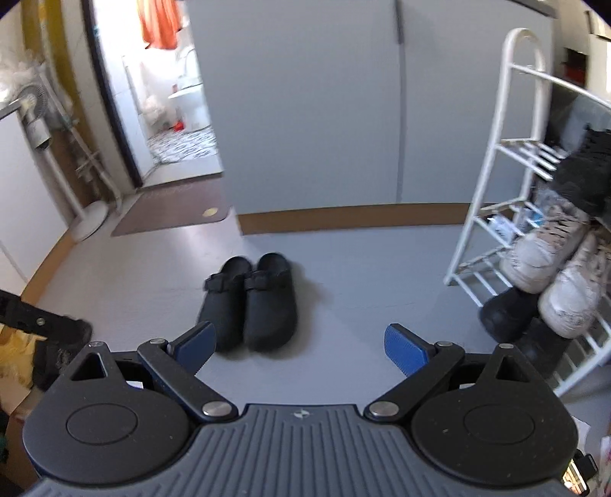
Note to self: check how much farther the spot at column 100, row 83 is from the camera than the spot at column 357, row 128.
Approx. 10.5 inches.
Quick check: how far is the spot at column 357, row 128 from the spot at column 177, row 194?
Approx. 37.2 inches.
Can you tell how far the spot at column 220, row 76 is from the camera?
Approx. 22.0 inches.
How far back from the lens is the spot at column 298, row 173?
Approx. 29.3 inches.
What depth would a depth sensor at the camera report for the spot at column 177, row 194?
Approx. 48.7 inches.
